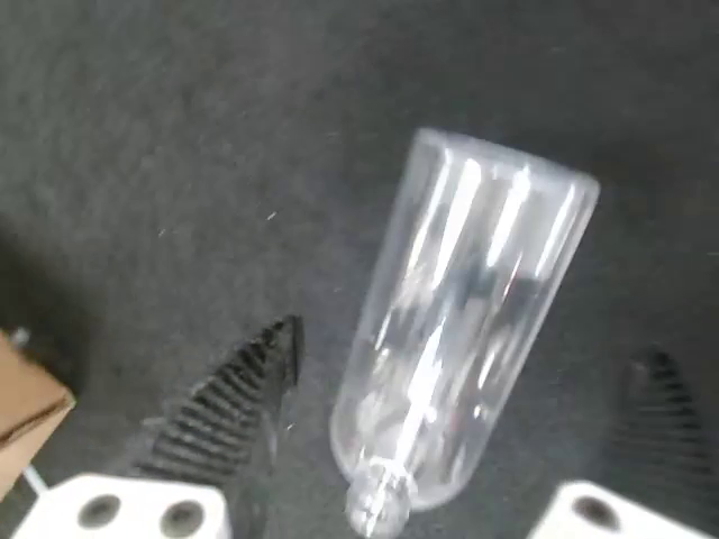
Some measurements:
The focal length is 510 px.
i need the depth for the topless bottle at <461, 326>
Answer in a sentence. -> From the lens, the topless bottle at <461, 326> is about 16.1 centimetres away.
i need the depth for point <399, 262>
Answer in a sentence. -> From the lens, point <399, 262> is about 16.5 centimetres away.
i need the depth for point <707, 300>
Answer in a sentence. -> From the lens, point <707, 300> is about 15.1 centimetres away.
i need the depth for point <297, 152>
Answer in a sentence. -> From the lens, point <297, 152> is about 16.6 centimetres away.
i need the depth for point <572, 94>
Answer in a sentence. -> From the lens, point <572, 94> is about 14.8 centimetres away.
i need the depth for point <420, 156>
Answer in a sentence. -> From the lens, point <420, 156> is about 15.8 centimetres away.
